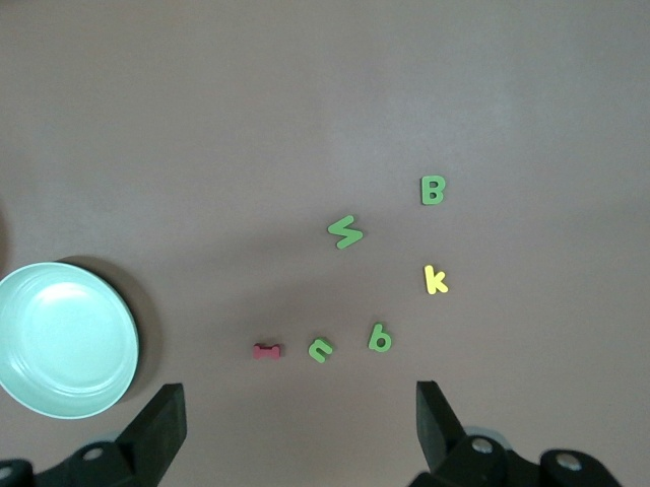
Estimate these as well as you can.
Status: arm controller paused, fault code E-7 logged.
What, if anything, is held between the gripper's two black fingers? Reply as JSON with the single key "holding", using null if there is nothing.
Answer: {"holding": null}
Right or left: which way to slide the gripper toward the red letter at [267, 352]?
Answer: Left
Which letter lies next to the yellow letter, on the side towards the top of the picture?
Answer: The green B
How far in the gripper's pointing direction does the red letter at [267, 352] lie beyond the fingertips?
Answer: 29.6 cm
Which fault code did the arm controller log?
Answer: The arm controller logged fault code E-7.
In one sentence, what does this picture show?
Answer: A robot gripper's black fingers are at the bottom of a view of a plain grey-brown surface with a pale turquoise round dish and several small colourful letters on it.
